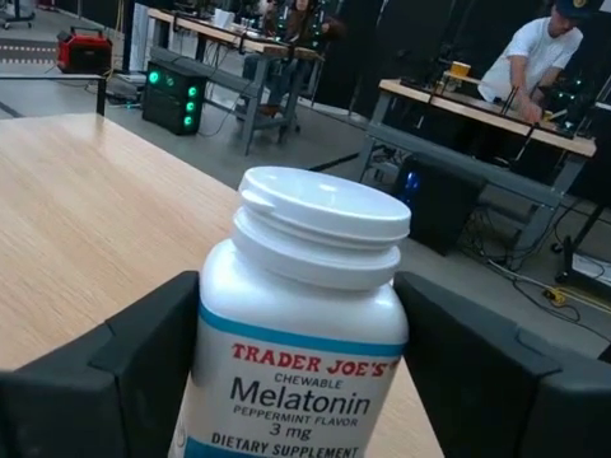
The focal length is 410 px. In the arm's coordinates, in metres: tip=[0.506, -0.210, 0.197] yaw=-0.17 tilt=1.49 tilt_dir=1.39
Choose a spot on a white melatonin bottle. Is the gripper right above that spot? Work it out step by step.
White melatonin bottle: at (298, 333)
Going straight down, the gripper lands at: (296, 299)
Gap right in the picture ≈ -0.003 m
Gap up in the picture ≈ -0.022 m
Picture right, in the arm's axes = (cos(yaw), sin(yaw)) = (cos(-0.17), sin(-0.17)) = (0.986, -0.169)
Picture up, in the arm's axes = (-sin(yaw), cos(yaw)) = (0.169, 0.986)
Move = gap right × picture right + gap up × picture up = -0.003 × (0.986, -0.169) + (-0.022) × (0.169, 0.986) = (-0.007, -0.021) m
New position = tip + move = (0.506, -0.210) + (-0.007, -0.021) = (0.499, -0.231) m
Distance to move = √((-0.007)² + (-0.021)²) = 0.022 m
Lined up (within 0.02 m)? 0.022 ≥ 0.02, so no
